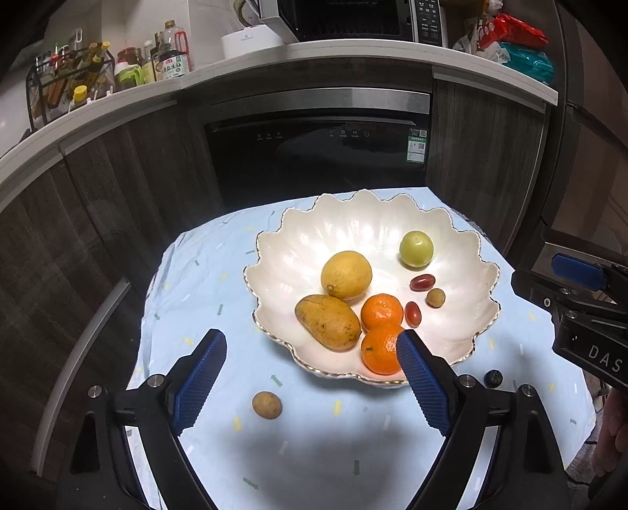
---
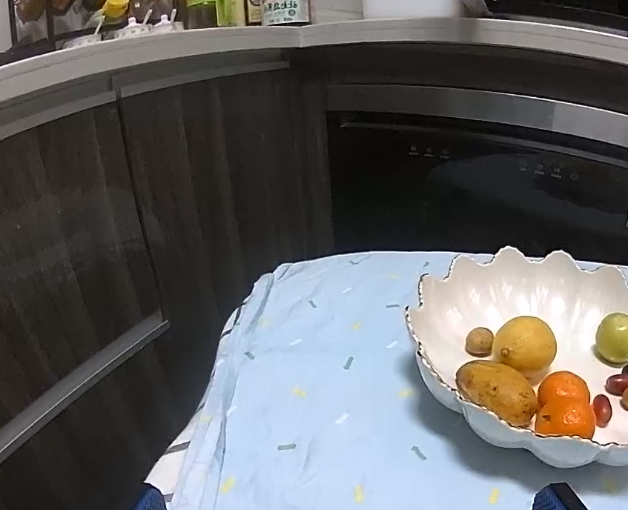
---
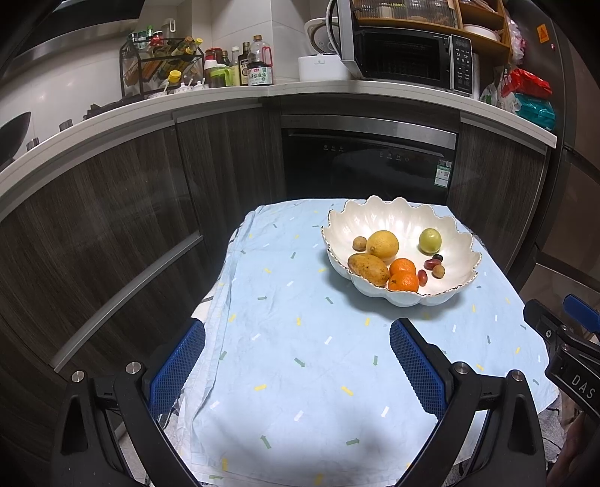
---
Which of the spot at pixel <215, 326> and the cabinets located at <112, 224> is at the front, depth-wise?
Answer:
spot at pixel <215, 326>
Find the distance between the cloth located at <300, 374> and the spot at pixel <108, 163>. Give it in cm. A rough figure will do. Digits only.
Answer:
51
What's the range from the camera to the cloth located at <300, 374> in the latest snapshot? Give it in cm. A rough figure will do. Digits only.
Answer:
24
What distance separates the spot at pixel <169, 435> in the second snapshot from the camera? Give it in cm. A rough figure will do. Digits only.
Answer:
68
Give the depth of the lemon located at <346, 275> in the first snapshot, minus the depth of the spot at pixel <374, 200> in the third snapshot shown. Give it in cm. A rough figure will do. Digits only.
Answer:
-21
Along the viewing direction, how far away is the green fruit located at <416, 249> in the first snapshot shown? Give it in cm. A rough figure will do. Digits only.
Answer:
29
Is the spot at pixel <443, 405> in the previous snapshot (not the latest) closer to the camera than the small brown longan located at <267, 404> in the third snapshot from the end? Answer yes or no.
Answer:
no
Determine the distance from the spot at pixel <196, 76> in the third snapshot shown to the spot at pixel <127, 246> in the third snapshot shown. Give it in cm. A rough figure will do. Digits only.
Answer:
75
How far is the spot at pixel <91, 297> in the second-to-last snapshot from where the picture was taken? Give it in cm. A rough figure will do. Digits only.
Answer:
54
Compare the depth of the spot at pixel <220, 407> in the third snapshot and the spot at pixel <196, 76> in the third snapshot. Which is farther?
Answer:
spot at pixel <196, 76> in the third snapshot
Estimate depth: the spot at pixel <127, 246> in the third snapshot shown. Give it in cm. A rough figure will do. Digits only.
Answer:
43
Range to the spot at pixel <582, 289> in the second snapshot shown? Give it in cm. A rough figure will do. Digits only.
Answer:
43
